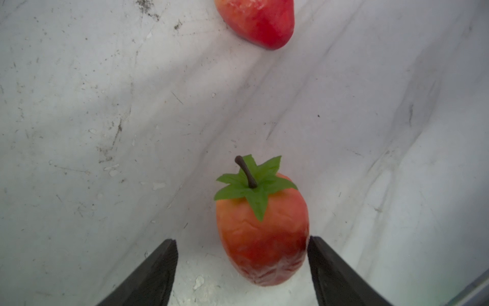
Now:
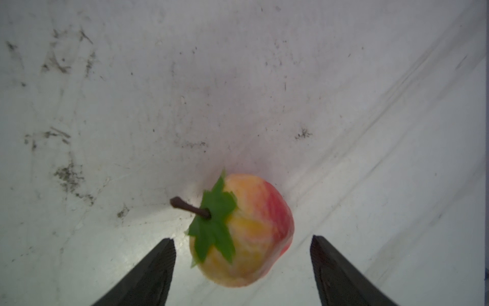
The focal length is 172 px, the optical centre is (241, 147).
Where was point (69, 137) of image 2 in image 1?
out of view
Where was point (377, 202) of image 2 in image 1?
[392, 15]
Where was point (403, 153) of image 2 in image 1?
out of view
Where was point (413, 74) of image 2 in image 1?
out of view
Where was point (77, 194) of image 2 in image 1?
[149, 14]
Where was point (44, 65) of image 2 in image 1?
out of view
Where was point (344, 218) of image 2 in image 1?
[364, 29]
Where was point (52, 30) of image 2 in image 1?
out of view
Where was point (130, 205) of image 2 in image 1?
[182, 20]
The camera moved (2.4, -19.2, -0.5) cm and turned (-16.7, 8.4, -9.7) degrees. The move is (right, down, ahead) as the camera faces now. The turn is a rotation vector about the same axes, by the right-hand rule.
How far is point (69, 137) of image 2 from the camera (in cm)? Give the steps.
In image 1: out of view, so can't triangulate
Depth ≈ 10.2 cm
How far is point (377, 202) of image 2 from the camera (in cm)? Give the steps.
In image 1: (392, 15)
Lens distortion: small, but non-square pixels can throw off triangulation
Depth ≈ 15.8 cm
